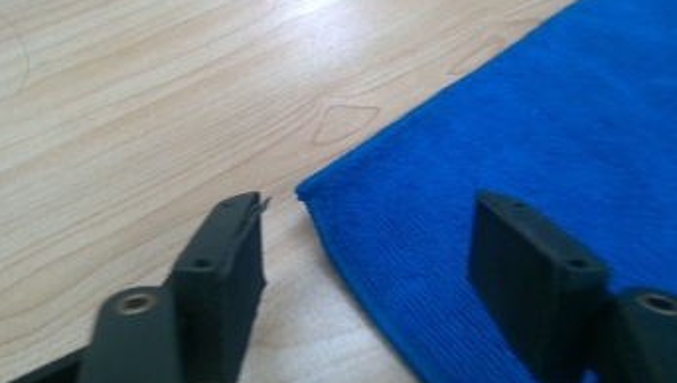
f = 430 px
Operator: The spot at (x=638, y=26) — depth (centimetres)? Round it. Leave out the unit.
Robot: 20
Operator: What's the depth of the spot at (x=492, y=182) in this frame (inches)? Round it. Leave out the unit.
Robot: 6
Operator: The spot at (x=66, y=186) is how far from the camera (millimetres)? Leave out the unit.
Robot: 145
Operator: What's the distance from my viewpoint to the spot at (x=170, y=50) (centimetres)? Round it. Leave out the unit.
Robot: 18
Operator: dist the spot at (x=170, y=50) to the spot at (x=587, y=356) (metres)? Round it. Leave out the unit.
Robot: 0.18
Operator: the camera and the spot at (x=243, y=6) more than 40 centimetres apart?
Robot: No
